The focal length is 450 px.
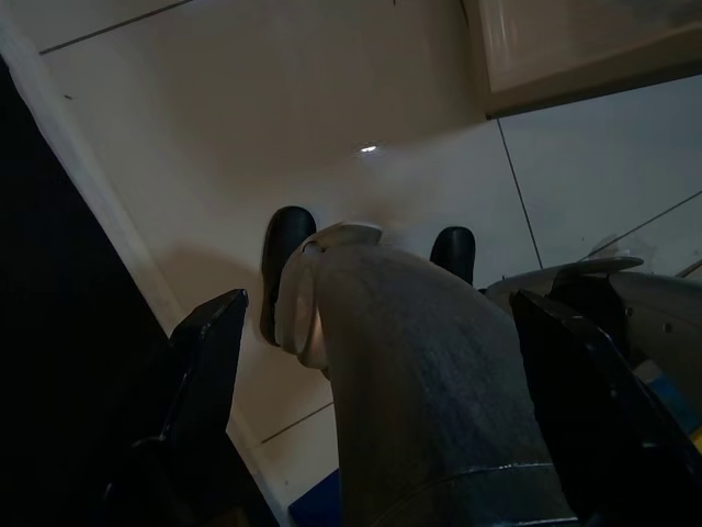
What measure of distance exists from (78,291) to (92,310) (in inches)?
1.11

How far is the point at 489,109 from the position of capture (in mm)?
625

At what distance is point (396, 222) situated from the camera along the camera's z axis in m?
0.64

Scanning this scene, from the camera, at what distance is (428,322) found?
0.15 meters

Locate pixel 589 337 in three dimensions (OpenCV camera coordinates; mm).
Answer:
(44, 14, 84)

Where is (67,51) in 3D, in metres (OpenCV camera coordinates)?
(-0.330, -0.243, 0.511)

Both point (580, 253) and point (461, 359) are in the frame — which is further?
point (580, 253)

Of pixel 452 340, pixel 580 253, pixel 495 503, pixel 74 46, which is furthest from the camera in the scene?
pixel 580 253

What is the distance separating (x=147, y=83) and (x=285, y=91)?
6.55 inches

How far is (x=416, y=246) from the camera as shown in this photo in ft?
2.15

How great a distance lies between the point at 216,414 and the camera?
0.288 ft

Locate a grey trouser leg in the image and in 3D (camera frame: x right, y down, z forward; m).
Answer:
[422, 384], at (0.019, 0.034, 0.123)

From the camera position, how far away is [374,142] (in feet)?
2.02

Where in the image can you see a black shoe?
[286, 233]

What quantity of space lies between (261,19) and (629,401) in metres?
0.61

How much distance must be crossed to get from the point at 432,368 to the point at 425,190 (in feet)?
1.78

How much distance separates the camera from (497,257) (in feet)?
2.27

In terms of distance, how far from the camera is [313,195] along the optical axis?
0.61 meters

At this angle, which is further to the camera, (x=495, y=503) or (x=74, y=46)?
(x=74, y=46)
